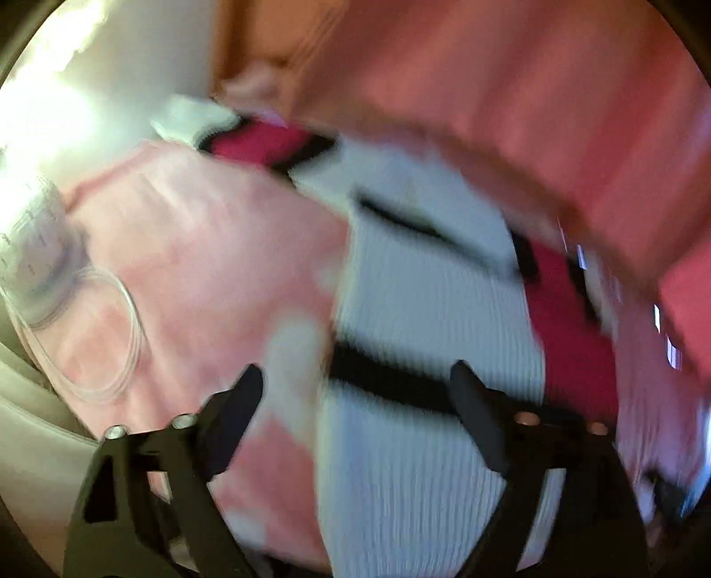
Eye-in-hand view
**At which pixel can you see a pink cloth, and how far away, in inches?**
(200, 266), 8.6 in

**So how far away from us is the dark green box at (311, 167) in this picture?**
I can't see the dark green box here.

**Locate a knitted sweater with one point.**
(426, 311)

